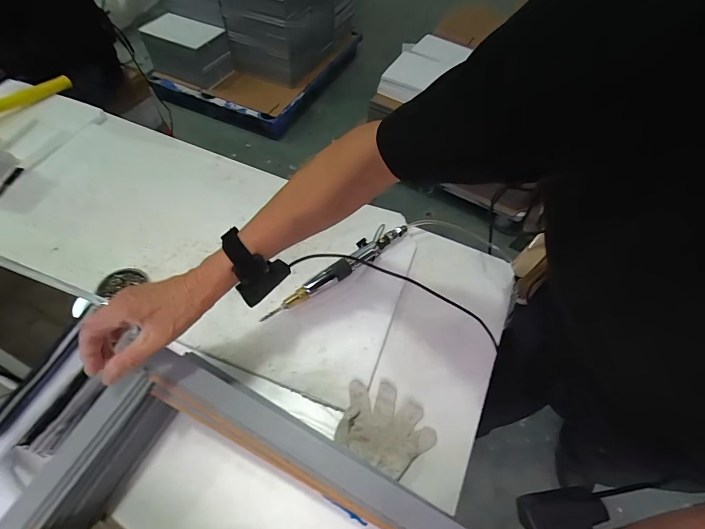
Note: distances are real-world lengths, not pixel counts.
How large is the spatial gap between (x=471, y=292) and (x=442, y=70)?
7.262 feet

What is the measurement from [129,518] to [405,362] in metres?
0.434

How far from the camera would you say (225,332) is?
1.875 ft

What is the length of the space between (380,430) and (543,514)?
0.215 metres

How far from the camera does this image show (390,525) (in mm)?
351

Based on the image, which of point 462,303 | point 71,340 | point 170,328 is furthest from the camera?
point 462,303

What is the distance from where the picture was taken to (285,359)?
1.790ft

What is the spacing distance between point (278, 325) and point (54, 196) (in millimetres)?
619

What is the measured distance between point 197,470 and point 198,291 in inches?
11.43

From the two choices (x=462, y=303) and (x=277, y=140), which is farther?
(x=277, y=140)

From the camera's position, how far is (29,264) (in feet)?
2.056

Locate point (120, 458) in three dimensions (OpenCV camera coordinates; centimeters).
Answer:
(-29.7, 24.9, 43.5)

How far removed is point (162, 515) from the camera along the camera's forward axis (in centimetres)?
44.9

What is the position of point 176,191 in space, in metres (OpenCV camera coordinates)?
(-0.386, -0.160, 0.751)

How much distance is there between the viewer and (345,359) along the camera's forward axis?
0.549 m

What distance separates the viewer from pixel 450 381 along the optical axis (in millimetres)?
561

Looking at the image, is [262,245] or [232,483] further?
[232,483]

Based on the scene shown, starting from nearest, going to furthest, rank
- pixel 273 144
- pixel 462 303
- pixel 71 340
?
pixel 71 340
pixel 462 303
pixel 273 144

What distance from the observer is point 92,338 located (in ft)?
1.150

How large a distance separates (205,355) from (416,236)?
0.453 meters

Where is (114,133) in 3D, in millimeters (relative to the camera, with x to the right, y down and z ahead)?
(-612, -338, 881)

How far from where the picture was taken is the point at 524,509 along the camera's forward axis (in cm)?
32.8

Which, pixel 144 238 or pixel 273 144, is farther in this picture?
pixel 273 144
